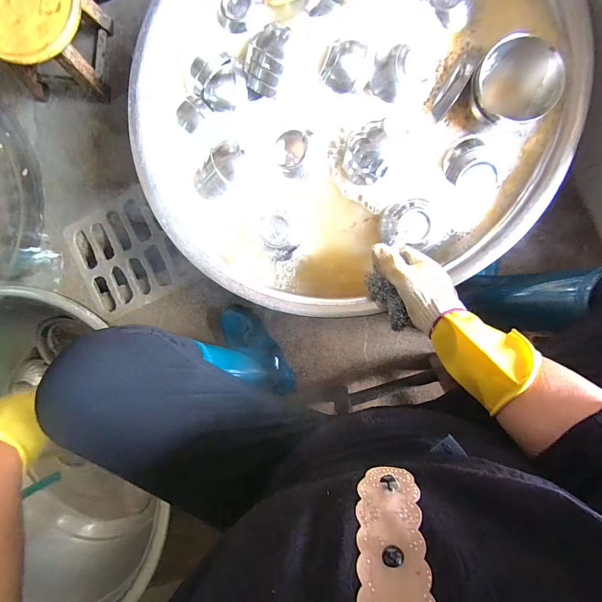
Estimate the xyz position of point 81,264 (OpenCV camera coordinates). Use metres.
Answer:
(-0.586, -0.099, 0.832)

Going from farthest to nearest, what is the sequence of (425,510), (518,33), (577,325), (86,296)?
(86,296) > (518,33) > (577,325) > (425,510)

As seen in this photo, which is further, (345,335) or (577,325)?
(345,335)

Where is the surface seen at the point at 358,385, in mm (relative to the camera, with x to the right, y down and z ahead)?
(129, 191, 704)

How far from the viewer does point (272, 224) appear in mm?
576

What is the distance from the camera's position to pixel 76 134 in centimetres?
79.7

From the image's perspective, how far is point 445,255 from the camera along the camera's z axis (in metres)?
0.530

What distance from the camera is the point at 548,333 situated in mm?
404

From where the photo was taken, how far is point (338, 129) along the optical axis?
560 mm

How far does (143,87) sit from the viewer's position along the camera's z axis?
56.9cm

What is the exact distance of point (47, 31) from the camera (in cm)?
62.3

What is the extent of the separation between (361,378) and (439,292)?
35.7 centimetres

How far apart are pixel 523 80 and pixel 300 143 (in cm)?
35.9

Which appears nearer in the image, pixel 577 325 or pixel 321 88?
pixel 577 325

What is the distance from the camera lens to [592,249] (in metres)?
0.568

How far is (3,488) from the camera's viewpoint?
0.323 m

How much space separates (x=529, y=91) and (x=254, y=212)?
1.590ft

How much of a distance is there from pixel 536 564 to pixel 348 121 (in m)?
0.600

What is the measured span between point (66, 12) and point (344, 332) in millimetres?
865

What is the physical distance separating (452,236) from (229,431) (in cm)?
46.3

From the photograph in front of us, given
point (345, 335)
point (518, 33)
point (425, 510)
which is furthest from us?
point (345, 335)

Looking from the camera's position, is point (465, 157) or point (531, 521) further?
point (465, 157)

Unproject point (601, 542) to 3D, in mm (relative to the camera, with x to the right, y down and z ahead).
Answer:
(138, 111, 144)
